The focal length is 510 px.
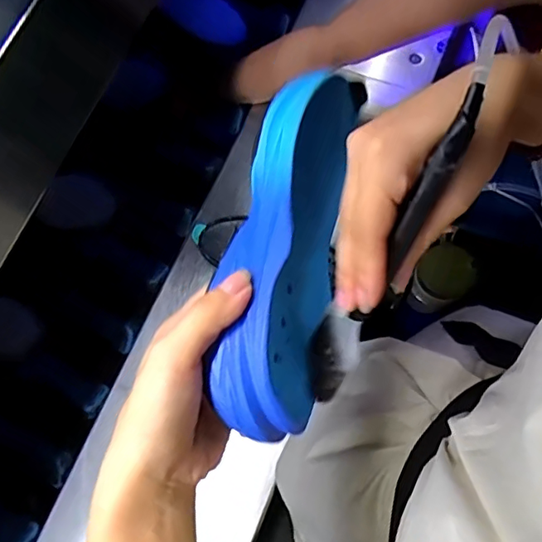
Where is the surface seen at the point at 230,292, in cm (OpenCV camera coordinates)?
(-1.9, 1.0, 24.9)

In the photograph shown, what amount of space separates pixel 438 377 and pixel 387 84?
56.0 centimetres

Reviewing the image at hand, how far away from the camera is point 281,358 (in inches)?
11.60

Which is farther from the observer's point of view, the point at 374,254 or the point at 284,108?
the point at 284,108

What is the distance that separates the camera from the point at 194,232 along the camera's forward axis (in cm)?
69.6

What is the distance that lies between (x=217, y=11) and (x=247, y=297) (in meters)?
0.787

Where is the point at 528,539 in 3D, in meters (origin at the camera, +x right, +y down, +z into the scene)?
(0.094, 0.098, 0.188)

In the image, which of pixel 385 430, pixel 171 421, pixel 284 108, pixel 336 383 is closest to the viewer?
pixel 171 421

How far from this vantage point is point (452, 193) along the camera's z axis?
24.6 cm

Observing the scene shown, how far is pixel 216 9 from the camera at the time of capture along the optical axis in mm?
880

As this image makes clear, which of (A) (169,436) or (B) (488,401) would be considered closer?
(A) (169,436)

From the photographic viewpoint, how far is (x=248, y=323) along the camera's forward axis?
0.825 feet

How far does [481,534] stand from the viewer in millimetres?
218

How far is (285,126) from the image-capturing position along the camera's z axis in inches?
12.35

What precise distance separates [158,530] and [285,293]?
5.60 inches

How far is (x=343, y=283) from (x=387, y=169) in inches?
2.57

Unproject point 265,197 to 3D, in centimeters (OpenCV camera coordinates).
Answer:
(-0.3, -4.2, 29.7)

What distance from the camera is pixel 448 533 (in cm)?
24.0

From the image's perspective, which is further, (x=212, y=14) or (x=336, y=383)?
(x=212, y=14)

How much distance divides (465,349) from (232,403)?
28.8 cm

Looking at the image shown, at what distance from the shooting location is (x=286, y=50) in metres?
0.716

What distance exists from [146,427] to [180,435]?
0.056 ft

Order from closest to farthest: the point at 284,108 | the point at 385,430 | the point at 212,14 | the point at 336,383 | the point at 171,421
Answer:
the point at 171,421, the point at 336,383, the point at 284,108, the point at 385,430, the point at 212,14
